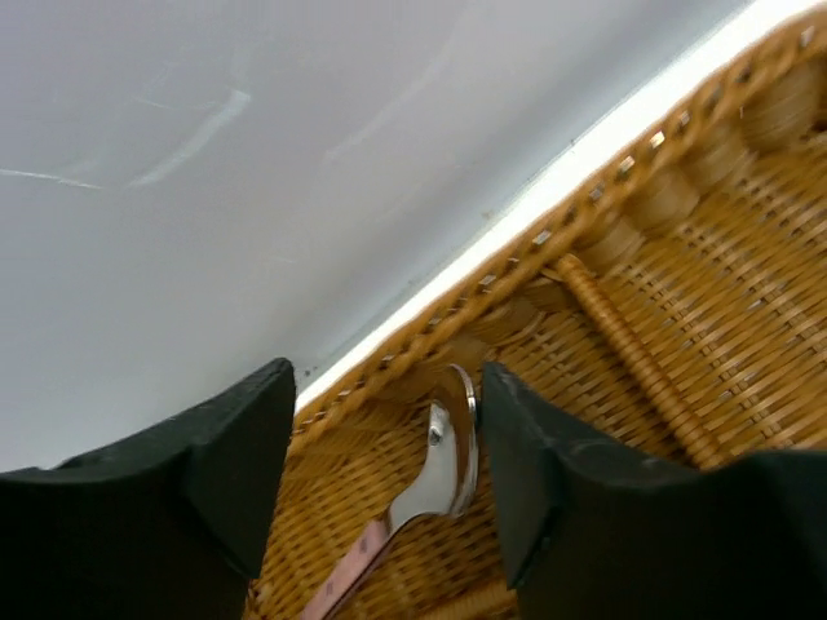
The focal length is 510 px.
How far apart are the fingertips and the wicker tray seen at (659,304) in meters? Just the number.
0.127
